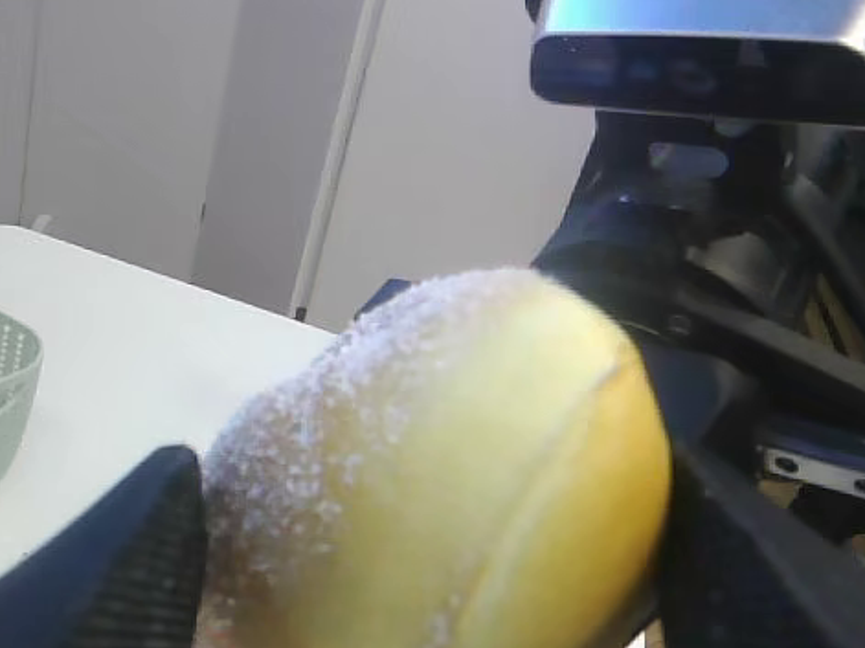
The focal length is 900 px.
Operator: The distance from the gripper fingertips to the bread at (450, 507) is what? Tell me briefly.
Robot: It's 2.8 centimetres.
